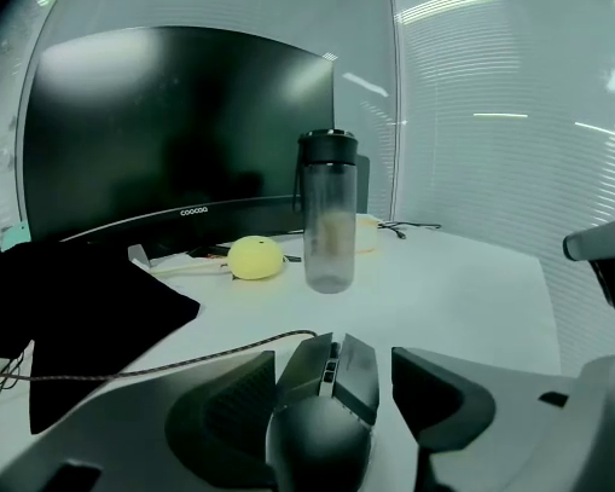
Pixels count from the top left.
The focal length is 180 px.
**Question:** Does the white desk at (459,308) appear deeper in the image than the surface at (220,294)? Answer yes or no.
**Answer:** No.

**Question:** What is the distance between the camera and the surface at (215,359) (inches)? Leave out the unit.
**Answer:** 5.6

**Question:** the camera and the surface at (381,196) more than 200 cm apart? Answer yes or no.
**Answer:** No.

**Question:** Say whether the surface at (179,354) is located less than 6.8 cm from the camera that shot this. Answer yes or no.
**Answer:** No.

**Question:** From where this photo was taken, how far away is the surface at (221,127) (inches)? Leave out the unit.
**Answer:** 11.0

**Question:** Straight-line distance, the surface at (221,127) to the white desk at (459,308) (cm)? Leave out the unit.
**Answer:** 45.4

